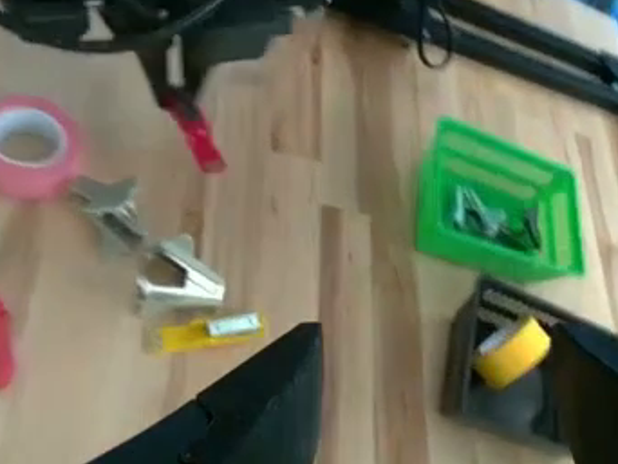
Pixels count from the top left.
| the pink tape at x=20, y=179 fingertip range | 34.3 cm. |
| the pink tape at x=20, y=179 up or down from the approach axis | Down. |
